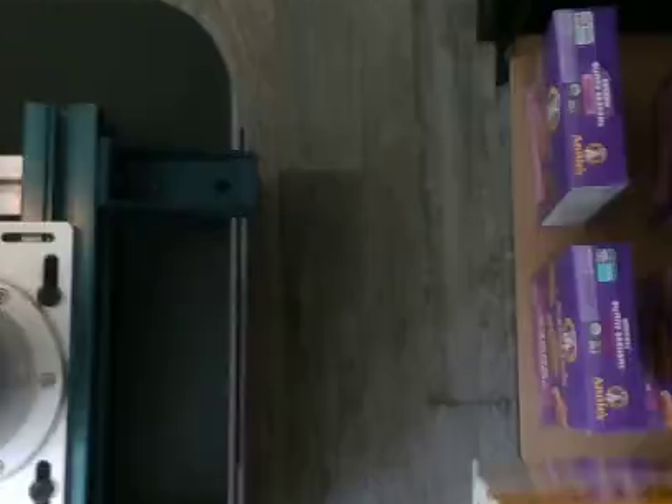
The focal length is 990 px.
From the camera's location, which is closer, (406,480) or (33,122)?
(33,122)

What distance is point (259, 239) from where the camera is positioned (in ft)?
3.378

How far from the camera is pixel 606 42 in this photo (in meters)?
0.751

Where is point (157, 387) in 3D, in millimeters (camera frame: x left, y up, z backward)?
(119, -91, -678)

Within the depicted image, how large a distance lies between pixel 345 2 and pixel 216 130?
0.418m

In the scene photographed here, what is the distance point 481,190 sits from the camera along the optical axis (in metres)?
1.029

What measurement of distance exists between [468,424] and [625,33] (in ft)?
1.377

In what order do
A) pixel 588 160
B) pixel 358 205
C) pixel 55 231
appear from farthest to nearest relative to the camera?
1. pixel 358 205
2. pixel 588 160
3. pixel 55 231

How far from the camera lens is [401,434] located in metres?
0.995

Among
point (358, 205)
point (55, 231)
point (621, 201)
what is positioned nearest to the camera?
point (55, 231)

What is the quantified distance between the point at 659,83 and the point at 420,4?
268 millimetres

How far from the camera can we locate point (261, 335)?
1.015 m

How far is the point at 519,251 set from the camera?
0.942m

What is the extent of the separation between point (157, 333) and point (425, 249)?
0.404 meters

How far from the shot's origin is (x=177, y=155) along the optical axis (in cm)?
66.8

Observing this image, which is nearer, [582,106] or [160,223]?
[160,223]

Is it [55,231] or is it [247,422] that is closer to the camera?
[55,231]

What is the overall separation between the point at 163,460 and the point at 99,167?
19.7 centimetres

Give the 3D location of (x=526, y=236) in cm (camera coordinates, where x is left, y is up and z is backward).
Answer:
(-18.3, 1.5, -94.3)

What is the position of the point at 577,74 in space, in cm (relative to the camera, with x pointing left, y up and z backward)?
(-18.5, 13.6, -75.1)

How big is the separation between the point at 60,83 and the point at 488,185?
0.476 metres

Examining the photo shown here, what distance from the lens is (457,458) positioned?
0.989 metres

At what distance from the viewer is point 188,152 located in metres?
0.667
